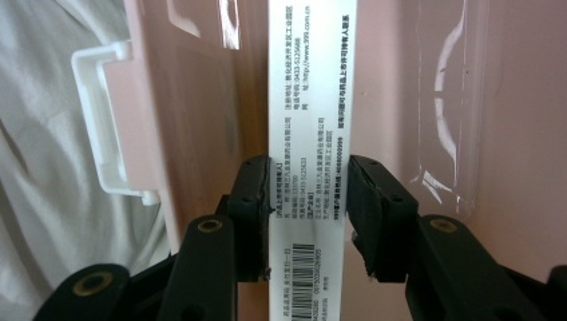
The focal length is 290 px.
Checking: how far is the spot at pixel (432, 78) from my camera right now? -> Roughly 183 mm
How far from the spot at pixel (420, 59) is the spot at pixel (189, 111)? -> Roughly 155 mm
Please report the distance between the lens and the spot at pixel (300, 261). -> Roughly 93 mm
